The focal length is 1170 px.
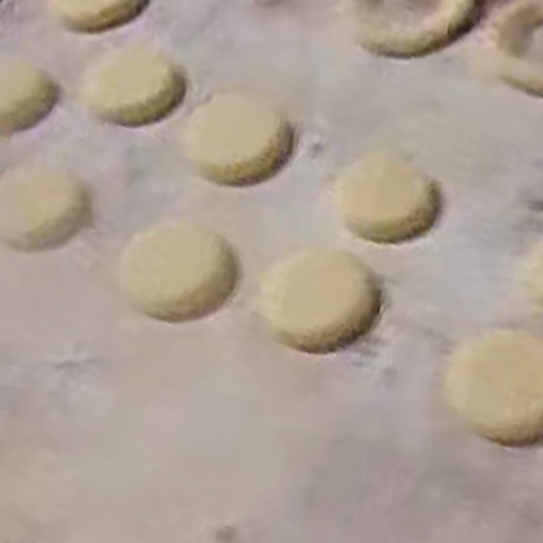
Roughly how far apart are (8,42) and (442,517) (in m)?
0.372

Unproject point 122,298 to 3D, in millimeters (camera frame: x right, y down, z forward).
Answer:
(-68, 13, 549)

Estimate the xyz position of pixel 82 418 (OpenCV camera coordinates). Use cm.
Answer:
(-8.2, 6.4, 51.8)

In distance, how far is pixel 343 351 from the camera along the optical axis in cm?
51.4

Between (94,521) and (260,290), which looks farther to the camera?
(260,290)

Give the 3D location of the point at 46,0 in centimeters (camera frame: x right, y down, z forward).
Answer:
(-12.3, -14.9, 68.1)

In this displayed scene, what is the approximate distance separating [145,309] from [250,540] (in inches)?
5.06

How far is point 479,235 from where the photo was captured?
0.538 meters

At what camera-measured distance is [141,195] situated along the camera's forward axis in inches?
22.88

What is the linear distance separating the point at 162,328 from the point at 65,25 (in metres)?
0.216

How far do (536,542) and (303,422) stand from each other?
11.1 centimetres

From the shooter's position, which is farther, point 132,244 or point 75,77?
point 75,77

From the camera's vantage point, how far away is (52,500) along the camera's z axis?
493 millimetres

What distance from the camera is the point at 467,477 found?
0.466m

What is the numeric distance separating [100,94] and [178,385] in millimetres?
184

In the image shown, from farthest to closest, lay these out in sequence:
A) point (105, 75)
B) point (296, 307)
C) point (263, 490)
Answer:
point (105, 75) → point (296, 307) → point (263, 490)

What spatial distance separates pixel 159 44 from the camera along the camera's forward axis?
2.147 ft

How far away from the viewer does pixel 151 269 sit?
1.816ft

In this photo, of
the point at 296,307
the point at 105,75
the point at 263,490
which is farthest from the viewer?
the point at 105,75

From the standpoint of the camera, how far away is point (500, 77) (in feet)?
1.936

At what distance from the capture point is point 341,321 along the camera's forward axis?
521 millimetres

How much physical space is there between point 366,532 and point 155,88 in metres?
0.279
